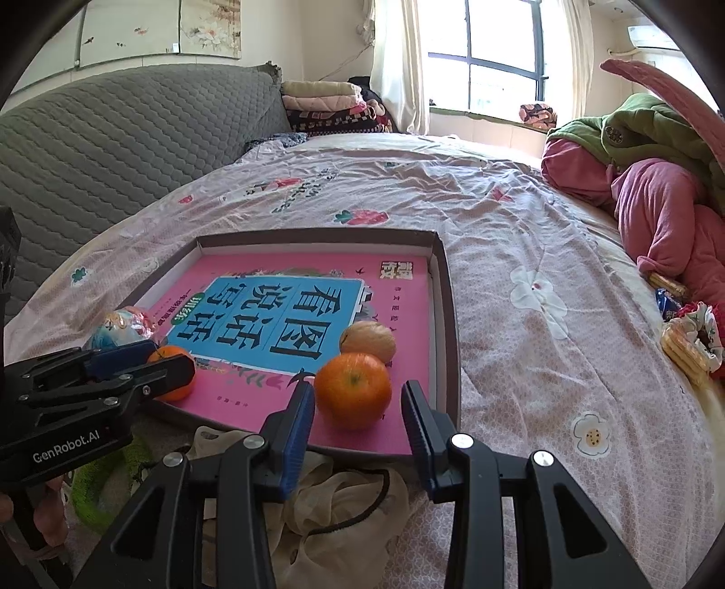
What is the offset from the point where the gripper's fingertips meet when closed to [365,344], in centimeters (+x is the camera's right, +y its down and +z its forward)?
(0.2, -2.1, 2.9)

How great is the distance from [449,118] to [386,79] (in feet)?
2.318

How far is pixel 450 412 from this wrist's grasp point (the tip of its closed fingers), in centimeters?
4.4

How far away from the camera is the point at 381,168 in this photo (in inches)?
22.45

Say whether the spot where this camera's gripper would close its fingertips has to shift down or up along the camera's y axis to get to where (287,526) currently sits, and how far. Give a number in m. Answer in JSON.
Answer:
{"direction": "down", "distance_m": 0.038}

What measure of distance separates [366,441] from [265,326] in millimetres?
122

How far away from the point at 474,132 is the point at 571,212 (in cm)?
236.6

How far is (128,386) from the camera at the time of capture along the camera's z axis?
9.2cm

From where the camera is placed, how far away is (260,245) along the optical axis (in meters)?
0.307

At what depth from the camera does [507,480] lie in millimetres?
61

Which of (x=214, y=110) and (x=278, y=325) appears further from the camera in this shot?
(x=214, y=110)

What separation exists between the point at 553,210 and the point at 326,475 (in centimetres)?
50.5

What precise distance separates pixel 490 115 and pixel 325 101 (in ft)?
5.445

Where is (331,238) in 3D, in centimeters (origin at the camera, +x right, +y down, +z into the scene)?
(-3.1, -8.4, 29.1)

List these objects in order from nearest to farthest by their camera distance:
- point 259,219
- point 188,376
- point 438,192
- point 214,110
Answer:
point 188,376
point 259,219
point 438,192
point 214,110

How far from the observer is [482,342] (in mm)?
191

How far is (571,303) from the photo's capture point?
0.222 m

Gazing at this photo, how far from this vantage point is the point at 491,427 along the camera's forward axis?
0.461ft

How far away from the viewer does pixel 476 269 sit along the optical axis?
10.43 inches

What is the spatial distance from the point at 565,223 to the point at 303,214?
414mm

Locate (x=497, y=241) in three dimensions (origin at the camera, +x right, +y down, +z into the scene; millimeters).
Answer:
(174, -96, 313)

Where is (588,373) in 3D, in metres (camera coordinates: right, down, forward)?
(0.177, 0.044, 0.158)

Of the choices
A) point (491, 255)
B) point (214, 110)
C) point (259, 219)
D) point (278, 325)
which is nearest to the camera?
point (278, 325)

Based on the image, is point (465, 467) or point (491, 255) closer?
point (465, 467)

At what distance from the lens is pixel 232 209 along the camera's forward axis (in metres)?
0.445

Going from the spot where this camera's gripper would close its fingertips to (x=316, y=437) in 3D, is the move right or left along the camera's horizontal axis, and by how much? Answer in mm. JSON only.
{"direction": "left", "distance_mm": 25}
